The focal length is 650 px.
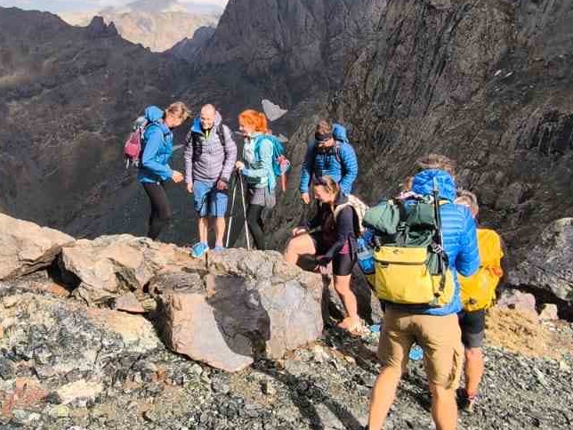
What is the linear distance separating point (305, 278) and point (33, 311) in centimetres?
354

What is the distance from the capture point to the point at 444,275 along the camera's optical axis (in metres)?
5.66

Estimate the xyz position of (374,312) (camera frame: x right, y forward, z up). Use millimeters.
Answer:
(1145, 9882, -1343)

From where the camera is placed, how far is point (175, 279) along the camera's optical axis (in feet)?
27.7

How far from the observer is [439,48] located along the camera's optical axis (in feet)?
181

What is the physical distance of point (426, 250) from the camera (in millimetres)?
5570

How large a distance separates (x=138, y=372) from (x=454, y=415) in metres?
3.26

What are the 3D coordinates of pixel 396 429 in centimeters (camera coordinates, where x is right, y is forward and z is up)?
(100, 698, -209)

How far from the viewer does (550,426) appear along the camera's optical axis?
8057mm

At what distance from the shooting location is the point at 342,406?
24.0ft

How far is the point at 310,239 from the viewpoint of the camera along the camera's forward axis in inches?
393

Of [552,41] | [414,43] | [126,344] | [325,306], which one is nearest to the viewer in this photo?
[126,344]

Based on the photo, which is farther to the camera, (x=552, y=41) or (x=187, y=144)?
(x=552, y=41)

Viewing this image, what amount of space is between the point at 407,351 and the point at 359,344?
2.91 metres

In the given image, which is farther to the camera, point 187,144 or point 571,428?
point 187,144

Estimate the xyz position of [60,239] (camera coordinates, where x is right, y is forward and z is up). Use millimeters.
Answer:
(-3514, 9544, -370)

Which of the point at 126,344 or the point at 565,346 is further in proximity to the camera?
the point at 565,346

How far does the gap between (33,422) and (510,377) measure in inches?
237

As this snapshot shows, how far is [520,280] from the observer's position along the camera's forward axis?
1234cm

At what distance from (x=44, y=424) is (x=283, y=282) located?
11.5 ft

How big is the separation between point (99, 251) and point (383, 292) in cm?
490

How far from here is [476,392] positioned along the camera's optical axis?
26.3 feet

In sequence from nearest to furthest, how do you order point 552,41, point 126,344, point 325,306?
point 126,344 < point 325,306 < point 552,41
